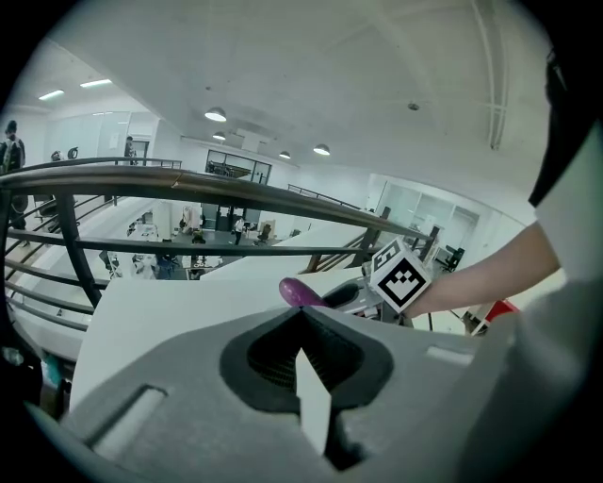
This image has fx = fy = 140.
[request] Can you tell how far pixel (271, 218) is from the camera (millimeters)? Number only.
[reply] 8641
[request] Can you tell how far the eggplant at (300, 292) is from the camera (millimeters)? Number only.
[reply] 250
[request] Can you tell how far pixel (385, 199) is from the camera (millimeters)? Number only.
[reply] 5322
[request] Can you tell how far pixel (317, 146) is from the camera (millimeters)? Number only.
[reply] 3920
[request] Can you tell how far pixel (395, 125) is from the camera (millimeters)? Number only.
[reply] 2789
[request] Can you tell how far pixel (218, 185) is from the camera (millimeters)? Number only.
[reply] 347
